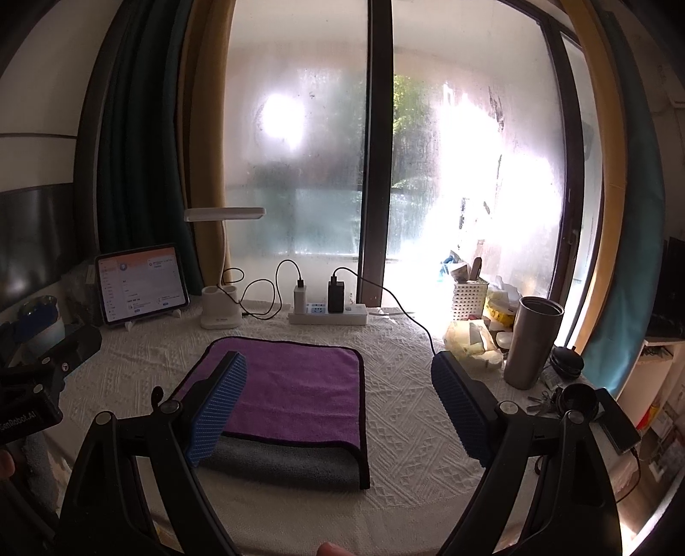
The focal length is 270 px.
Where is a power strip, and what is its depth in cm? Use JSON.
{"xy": [355, 315], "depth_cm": 62.2}
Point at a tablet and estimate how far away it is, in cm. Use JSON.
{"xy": [139, 282], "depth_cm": 52.9}
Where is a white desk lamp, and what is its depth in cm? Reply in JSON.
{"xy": [222, 311], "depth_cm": 59.5}
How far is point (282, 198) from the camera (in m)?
0.76
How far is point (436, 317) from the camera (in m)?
0.66
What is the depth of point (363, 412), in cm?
34.8
